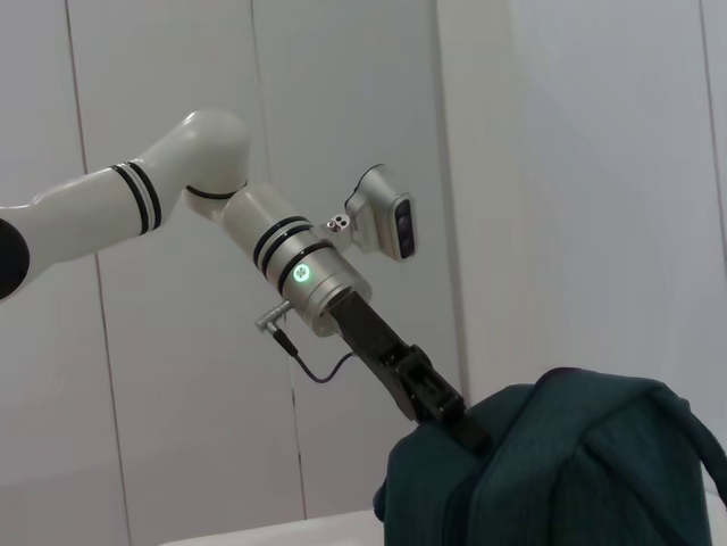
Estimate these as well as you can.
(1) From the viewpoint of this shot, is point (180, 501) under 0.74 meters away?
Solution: no
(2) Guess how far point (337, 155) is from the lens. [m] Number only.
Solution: 1.45
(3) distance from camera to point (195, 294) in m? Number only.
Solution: 1.46
